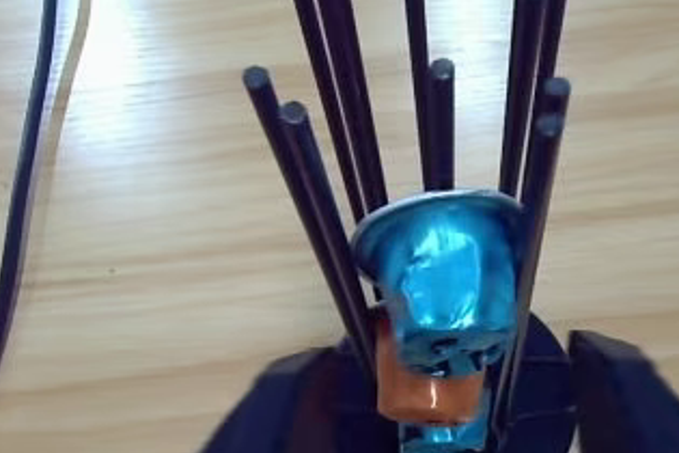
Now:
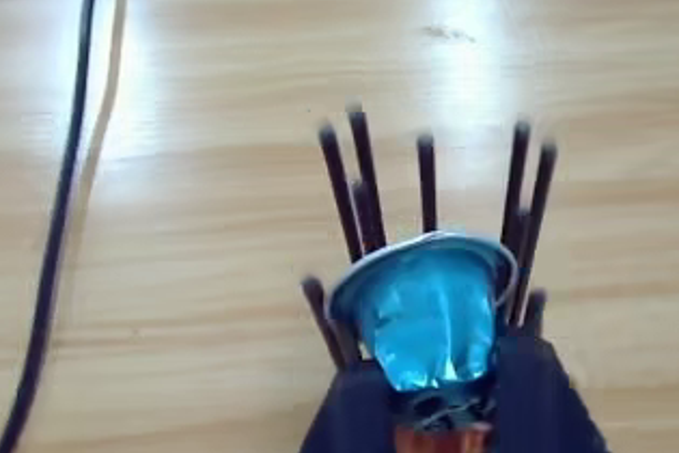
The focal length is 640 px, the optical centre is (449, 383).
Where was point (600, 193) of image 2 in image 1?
[612, 106]
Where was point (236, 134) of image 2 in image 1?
[217, 60]
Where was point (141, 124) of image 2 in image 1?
[115, 53]
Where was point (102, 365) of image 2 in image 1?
[79, 307]
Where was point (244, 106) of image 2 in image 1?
[225, 30]
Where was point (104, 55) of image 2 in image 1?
out of view
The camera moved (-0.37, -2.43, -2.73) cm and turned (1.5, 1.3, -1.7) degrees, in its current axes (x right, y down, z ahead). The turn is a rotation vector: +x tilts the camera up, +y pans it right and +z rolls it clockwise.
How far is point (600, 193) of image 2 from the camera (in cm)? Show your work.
Same point in image 1: (612, 106)
Lens distortion: small
Corrected for the turn = (612, 106) rotated by (-1.5, -1.3, 1.7) degrees = (603, 132)
Disparity in y = 132 - 193 = -61 px
Pixels from centre = 132 - 383 = -251 px
Depth = (focal length × move down - pixels from centre × move ahead) / disparity = (640 × (-2.43) - (-251) × (-2.73)) / (-61) = (-1555.2 - 685.23) / (-61) = -2240.43 / (-61) = 36.7 cm
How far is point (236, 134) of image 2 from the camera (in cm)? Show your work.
Same point in image 1: (217, 60)
Lens distortion: small
Corrected for the turn = (217, 60) rotated by (-1.5, -1.3, 1.7) degrees = (213, 71)
Disparity in y = 71 - 134 = -63 px
Pixels from centre = 71 - 383 = -312 px
Depth = (focal length × move down - pixels from centre × move ahead) / disparity = (640 × (-2.43) - (-312) × (-2.73)) / (-63) = (-1555.2 - 851.76) / (-63) = -2406.96 / (-63) = 38.2 cm
